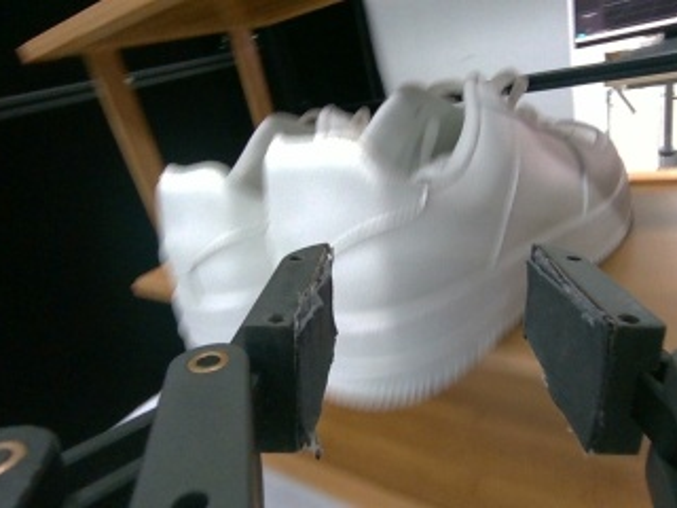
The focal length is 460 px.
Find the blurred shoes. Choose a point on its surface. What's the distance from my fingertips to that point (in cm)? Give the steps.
Where the fingertips would meet: pixel (426, 280), depth ~ 11.2 cm
Blurred shoes: pixel (441, 212), depth ~ 18.0 cm
Forward = object depth - fingertip depth = 18.0 - 11.2 = 6.8 cm
Right of the fingertips ~ 1.1 cm
Down from the fingertips ~ -2.2 cm
Straight-line distance = sqrt(forward**2 + right**2 + down**2) = sqrt(6.8**2 + 1.1**2 + (-2.2)**2) = 7.2 cm
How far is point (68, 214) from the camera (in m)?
1.06
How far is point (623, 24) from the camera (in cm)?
143.7
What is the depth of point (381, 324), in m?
0.18
